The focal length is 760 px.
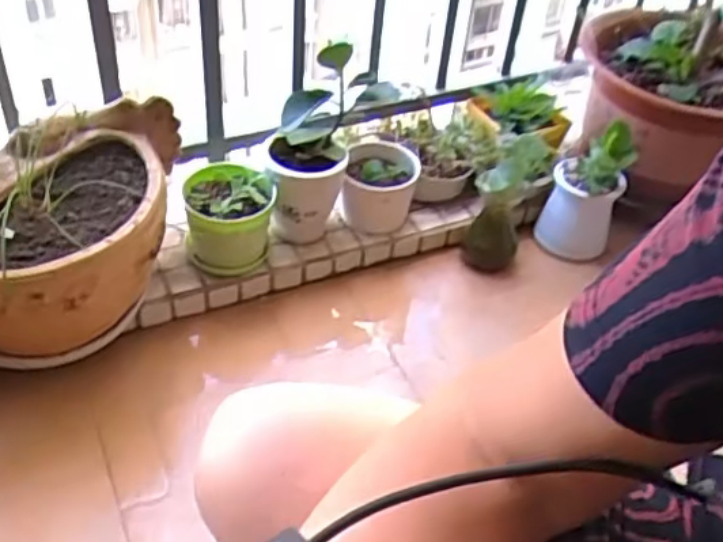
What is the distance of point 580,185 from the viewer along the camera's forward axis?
1189 mm

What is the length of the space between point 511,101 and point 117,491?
34.00 inches

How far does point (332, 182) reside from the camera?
42.77 inches

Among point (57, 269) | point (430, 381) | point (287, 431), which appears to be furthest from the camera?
point (430, 381)

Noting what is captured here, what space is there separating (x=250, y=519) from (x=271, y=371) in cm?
60.5

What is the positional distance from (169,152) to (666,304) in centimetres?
81.6

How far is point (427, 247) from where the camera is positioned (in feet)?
4.055

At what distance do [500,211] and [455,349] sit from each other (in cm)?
21.8

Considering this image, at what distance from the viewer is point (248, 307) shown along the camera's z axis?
1.114m

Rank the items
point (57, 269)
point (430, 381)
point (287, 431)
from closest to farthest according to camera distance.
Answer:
point (287, 431)
point (57, 269)
point (430, 381)

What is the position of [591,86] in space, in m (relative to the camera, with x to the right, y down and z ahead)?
(0.367, -0.296, 1.256)

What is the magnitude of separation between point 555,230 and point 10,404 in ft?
2.854

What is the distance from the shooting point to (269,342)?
1.150m

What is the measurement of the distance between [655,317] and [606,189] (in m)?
0.943

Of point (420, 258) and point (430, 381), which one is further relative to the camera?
point (420, 258)

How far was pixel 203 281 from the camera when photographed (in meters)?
1.065

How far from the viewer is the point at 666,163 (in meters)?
1.200

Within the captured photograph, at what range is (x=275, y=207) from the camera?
1.082 metres

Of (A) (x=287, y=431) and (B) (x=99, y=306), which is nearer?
(A) (x=287, y=431)

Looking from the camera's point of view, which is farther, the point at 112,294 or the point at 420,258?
the point at 420,258

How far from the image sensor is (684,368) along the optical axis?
28.6 cm

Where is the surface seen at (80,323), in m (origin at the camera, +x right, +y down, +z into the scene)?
(-0.325, 0.062, 0.863)

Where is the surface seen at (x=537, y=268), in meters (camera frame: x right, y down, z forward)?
(0.274, -0.004, 1.222)
